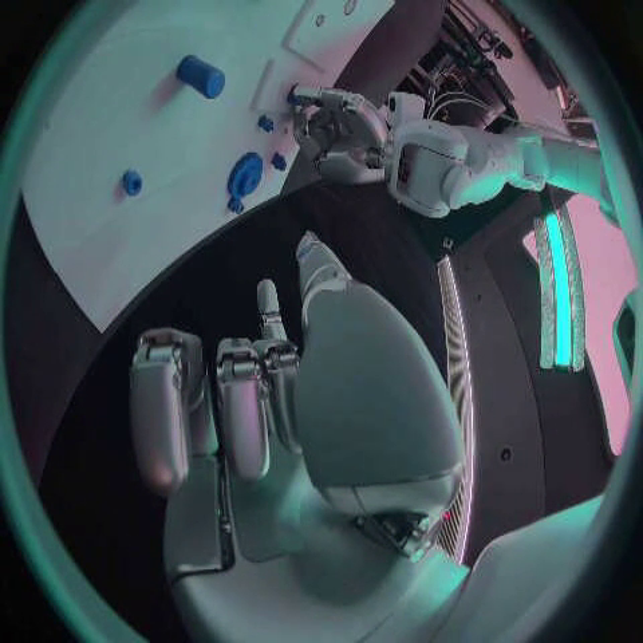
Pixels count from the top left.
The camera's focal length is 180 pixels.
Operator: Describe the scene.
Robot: A robot hand with jointed fingers fills the lower part of a round fisheye view, and a second robot arm reaches in from the right. Several blue parts, including a cylinder and some gear-like pieces, sit on a pale table. The floor is dark, and a bright turquoise light strip glows on the right.
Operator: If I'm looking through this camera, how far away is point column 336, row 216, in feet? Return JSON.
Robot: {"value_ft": 3.8}
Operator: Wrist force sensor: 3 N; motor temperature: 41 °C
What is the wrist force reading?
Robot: 3 N
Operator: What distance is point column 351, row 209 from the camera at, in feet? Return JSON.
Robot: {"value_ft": 4.2}
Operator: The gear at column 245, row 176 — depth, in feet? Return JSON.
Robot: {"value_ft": 0.7}
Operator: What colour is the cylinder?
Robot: Blue
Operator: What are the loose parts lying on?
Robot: On the pale tabletop.
